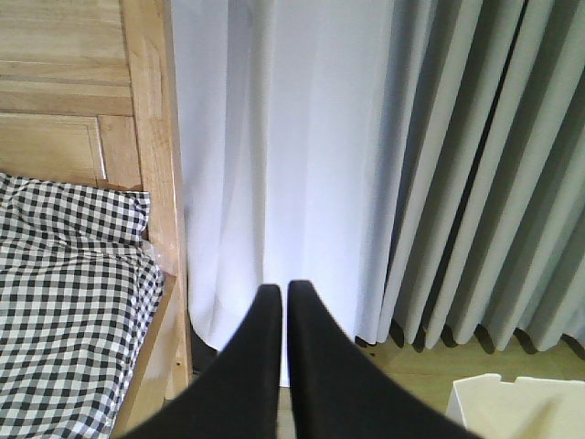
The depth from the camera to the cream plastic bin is seven hundred twenty-two millimetres.
